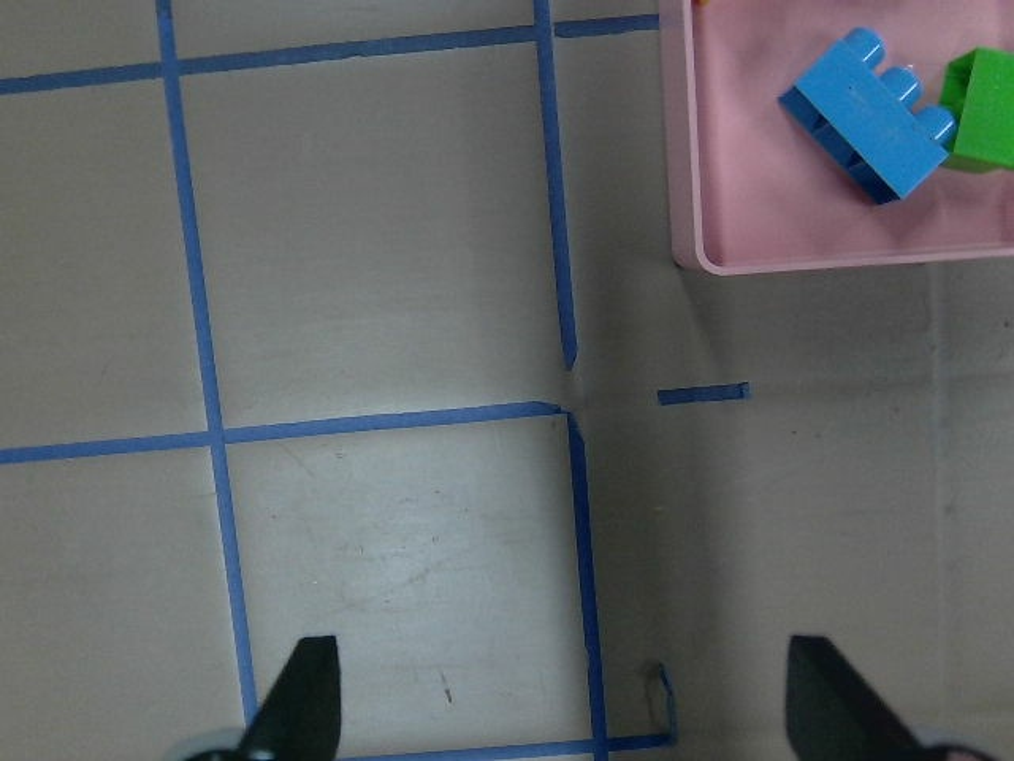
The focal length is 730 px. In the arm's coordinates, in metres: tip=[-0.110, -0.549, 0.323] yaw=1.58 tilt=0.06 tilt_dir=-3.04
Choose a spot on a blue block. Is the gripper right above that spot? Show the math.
Blue block: pixel (853, 110)
Spot straight below the gripper: (537, 443)
Error right in the image ≈ 0.189 m
Error up in the image ≈ 0.199 m
Image right, in the arm's axes = (cos(yaw), sin(yaw)) = (cos(1.58), sin(1.58)) = (-0.009, 1.000)
Image up, in the arm's axes = (-sin(yaw), cos(yaw)) = (-1.000, -0.009)
Move = error right * image right + error up * image up = 0.189 * (-0.009, 1.000) + 0.199 * (-1.000, -0.009) = (-0.201, 0.187) m
New position = tip + move = (-0.110, -0.549) + (-0.201, 0.187) = (-0.311, -0.362) m
Distance to move = sqrt((-0.201)^2 + 0.187^2) = 0.275 m
Lined up (within 0.02 m)? 0.275 >= 0.02, so no
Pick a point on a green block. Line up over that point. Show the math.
Green block: pixel (976, 94)
Spot straight below the gripper: (537, 443)
Error right in the image ≈ 0.261 m
Error up in the image ≈ 0.207 m
Image right, in the arm's axes = (cos(yaw), sin(yaw)) = (cos(1.58), sin(1.58)) = (-0.009, 1.000)
Image up, in the arm's axes = (-sin(yaw), cos(yaw)) = (-1.000, -0.009)
Move = error right * image right + error up * image up = 0.261 * (-0.009, 1.000) + 0.207 * (-1.000, -0.009) = (-0.209, 0.259) m
New position = tip + move = (-0.110, -0.549) + (-0.209, 0.259) = (-0.319, -0.290) m
Distance to move = sqrt((-0.209)^2 + 0.259^2) = 0.333 m
Already lined up (within 0.02 m)? 0.333 >= 0.02, so no
